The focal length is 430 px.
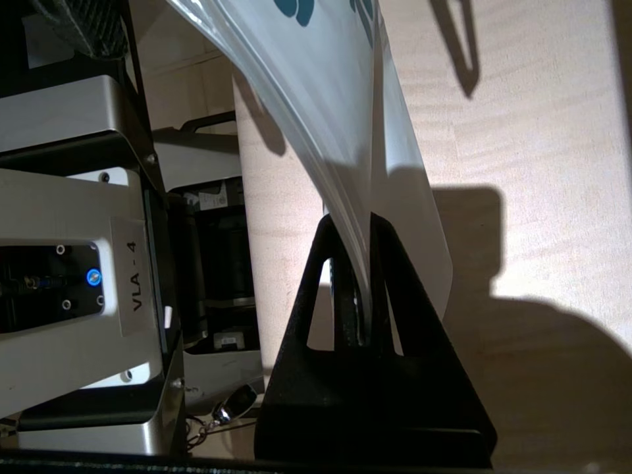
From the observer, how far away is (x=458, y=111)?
219mm

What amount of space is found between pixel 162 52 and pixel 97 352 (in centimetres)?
111.6

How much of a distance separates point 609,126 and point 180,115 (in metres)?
1.15

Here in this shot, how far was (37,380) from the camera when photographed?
261 mm

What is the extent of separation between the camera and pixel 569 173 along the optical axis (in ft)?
0.67

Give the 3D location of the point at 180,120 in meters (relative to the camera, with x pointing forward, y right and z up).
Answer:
(1.182, -0.378, 0.326)

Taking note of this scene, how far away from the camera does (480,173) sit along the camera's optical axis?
0.707 feet

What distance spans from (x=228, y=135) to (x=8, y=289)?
0.55m

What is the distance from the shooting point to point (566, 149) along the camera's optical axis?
0.673 feet

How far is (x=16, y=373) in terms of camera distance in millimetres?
247

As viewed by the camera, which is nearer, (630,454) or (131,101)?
(630,454)

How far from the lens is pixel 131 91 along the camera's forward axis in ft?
1.33

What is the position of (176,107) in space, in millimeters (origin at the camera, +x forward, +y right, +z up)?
(1185, -391, 362)

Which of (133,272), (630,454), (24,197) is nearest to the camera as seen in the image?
(630,454)

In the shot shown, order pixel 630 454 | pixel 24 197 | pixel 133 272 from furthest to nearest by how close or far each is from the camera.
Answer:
1. pixel 133 272
2. pixel 24 197
3. pixel 630 454

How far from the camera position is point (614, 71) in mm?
200

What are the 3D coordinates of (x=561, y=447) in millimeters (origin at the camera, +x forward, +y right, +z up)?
(204, 120, -103)

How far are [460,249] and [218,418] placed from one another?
1.234ft

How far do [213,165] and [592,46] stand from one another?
72.2 cm

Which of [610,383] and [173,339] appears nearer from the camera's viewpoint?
[610,383]

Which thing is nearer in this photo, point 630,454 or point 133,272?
point 630,454

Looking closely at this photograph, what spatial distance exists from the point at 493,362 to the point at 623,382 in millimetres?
58

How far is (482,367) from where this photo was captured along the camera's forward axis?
0.21 metres
